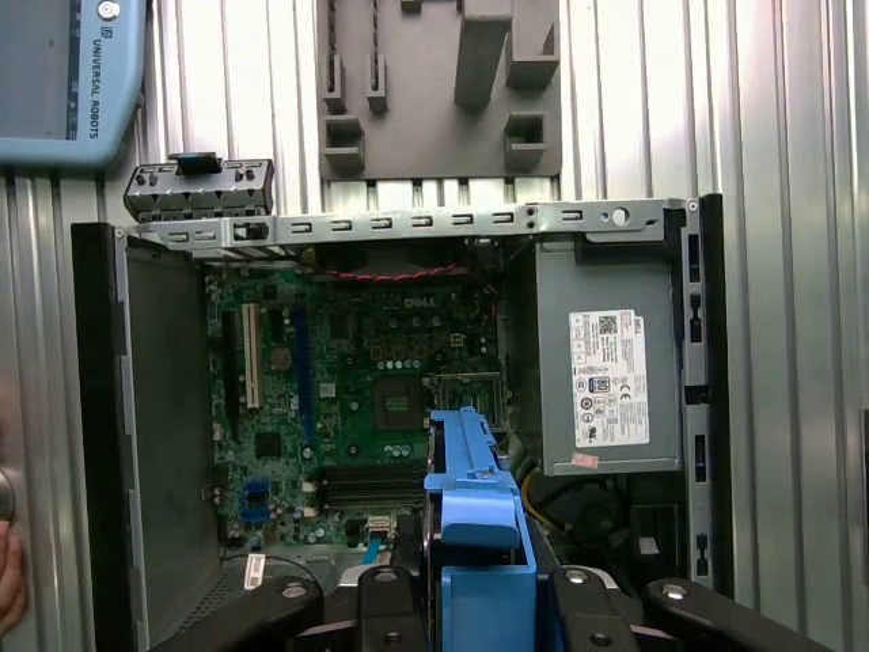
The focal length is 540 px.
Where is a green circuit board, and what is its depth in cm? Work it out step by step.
Location: (350, 360)
Edges: (212, 405), (503, 405)
Apparent size = 503 − 212 = 291 px
Actual size ≈ 24.3 cm
Distance = focal length × actual size ÷ apparent size = 540 × 24.3 ÷ 291 = 45.1 cm
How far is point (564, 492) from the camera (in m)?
0.460
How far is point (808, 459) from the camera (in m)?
0.468
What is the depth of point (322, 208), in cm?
46.6
